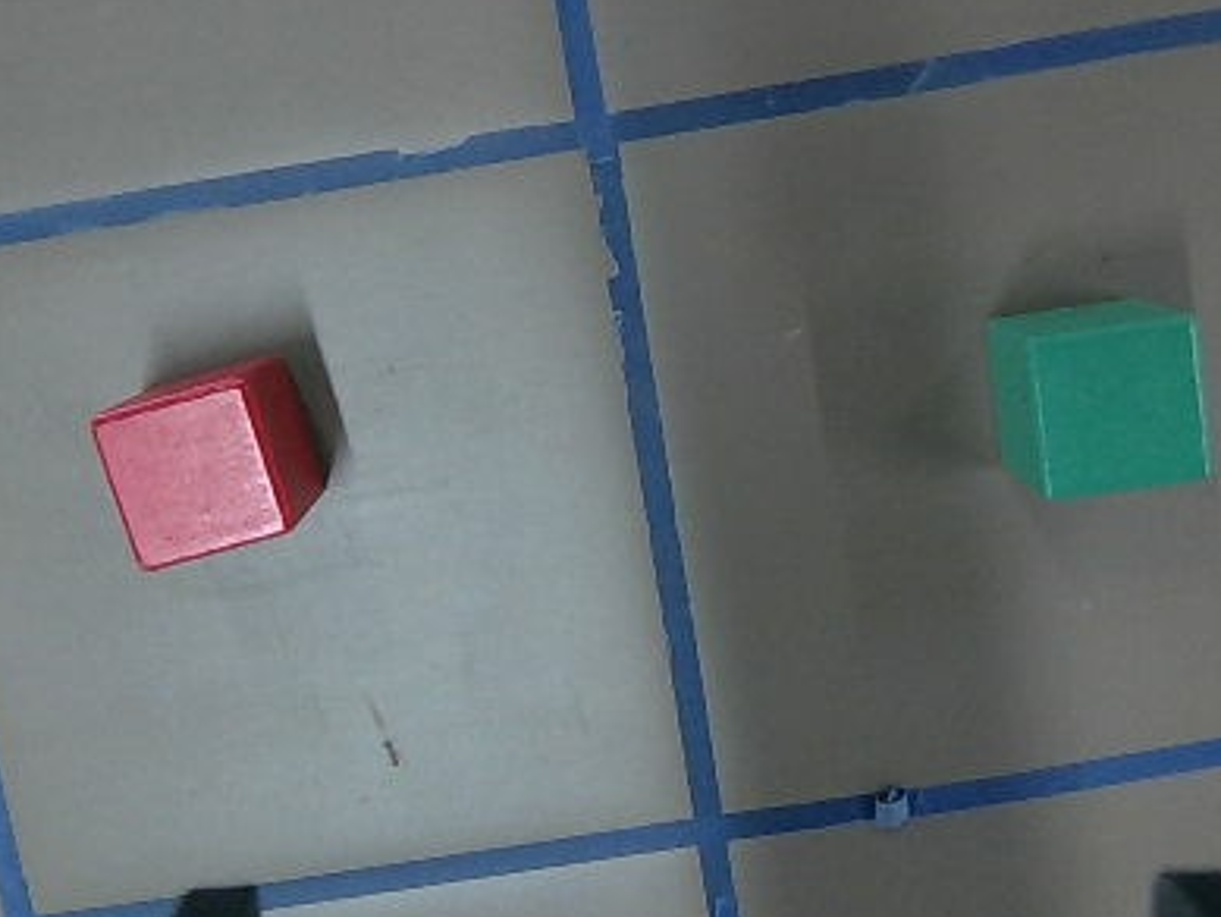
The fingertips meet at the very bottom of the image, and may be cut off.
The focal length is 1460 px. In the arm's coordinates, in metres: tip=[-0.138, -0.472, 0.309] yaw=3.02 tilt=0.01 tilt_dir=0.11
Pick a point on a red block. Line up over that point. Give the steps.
Red block: pixel (215, 463)
Going straight down, the gripper lands at: (635, 452)
Gap right in the picture ≈ -0.124 m
Gap up in the picture ≈ 0.008 m
Picture right, in the arm's axes = (cos(yaw), sin(yaw)) = (cos(3.02), sin(3.02)) = (-0.993, 0.121)
Picture up, in the arm's axes = (-sin(yaw), cos(yaw)) = (-0.121, -0.993)
Move = gap right * picture right + gap up * picture up = -0.124 * (-0.993, 0.121) + 0.008 * (-0.121, -0.993) = (0.122, -0.023) m
Goal = tip + move = (-0.138, -0.472) + (0.122, -0.023) = (-0.016, -0.495) m
Distance to move = sqrt(0.122^2 + (-0.023)^2) = 0.124 m
Lined up to begin with (within 0.02 m)? 0.124 >= 0.02, so no
